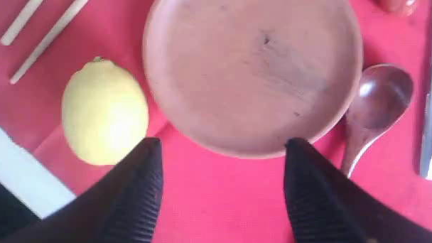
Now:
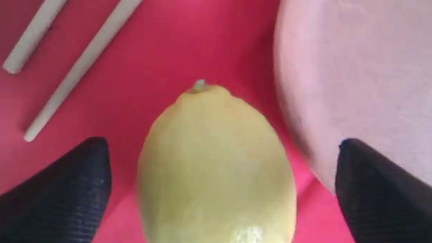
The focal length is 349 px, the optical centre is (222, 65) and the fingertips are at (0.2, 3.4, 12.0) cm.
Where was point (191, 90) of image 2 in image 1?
[92, 61]
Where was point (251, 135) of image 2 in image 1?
[122, 87]
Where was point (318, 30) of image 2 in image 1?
[169, 38]
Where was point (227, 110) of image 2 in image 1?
[108, 73]
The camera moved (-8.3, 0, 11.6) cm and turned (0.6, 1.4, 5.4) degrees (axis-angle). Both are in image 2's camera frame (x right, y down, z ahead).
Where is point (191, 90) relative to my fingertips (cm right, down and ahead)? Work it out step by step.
In image 1: (92, 61)
Lens distortion: small
Corrected for the turn = (92, 61) rotated by (-0.6, -1.4, -5.4) degrees = (83, 77)
Disparity in x = 83 - 191 = -108 px
Pixels from centre = 83 - 222 = -139 px
Depth = (focal length × move right - pixels from centre × move ahead) / disparity = (349 × (-8.3) - (-139) × 11.6) / (-108) = (-2896.7 - (-1612.4)) / (-108) = -1284.3 / (-108) = 11.9 cm
Right of the camera = (x - centre x) × depth / focal length = (191 - 222) × 11.9 / 349 = -1.1 cm
Down from the camera = (y - centre y) × depth / focal length = (90 - 65) × 11.9 / 349 = 0.9 cm
From the fingertips = (right, down, depth) - fingertips = (-1.1, 0.9, 11.9) - (0.2, 3.4, 12.0) = (-1.3, -2.5, -0.1) cm
Between the fingers? no
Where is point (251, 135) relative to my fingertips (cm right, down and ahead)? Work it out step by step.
In image 1: (122, 87)
Lens distortion: small
Corrected for the turn = (122, 87) rotated by (-0.6, -1.4, -5.4) degrees = (115, 101)
Disparity in x = 115 - 251 = -136 px
Pixels from centre = 115 - 222 = -107 px
Depth = (focal length × move right - pixels from centre × move ahead) / disparity = (349 × (-8.3) - (-107) × 11.6) / (-136) = (-2896.7 - (-1241.2)) / (-136) = -1655.5 / (-136) = 12.2 cm
Right of the camera = (x - centre x) × depth / focal length = (251 - 222) × 12.2 / 349 = 1.0 cm
Down from the camera = (y - centre y) × depth / focal length = (135 - 65) × 12.2 / 349 = 2.4 cm
From the fingertips = (right, down, depth) - fingertips = (1.0, 2.4, 12.2) - (0.2, 3.4, 12.0) = (0.8, -1.0, 0.2) cm
Between the fingers? maybe
